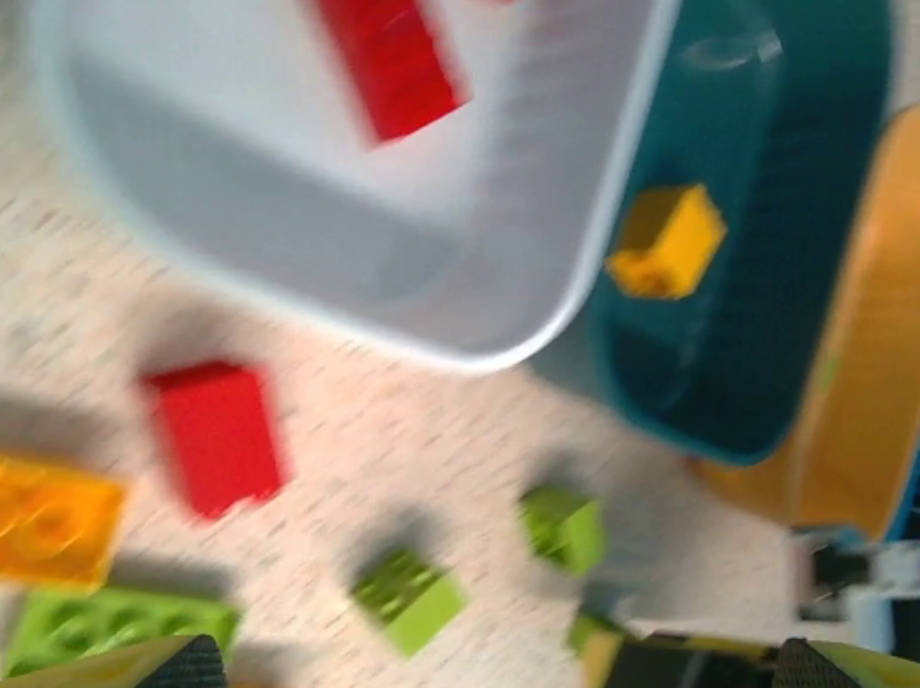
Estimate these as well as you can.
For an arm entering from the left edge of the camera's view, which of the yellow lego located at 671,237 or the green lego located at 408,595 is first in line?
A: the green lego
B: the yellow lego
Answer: A: the green lego
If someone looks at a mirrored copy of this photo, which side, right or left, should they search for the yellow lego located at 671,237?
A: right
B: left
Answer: B: left
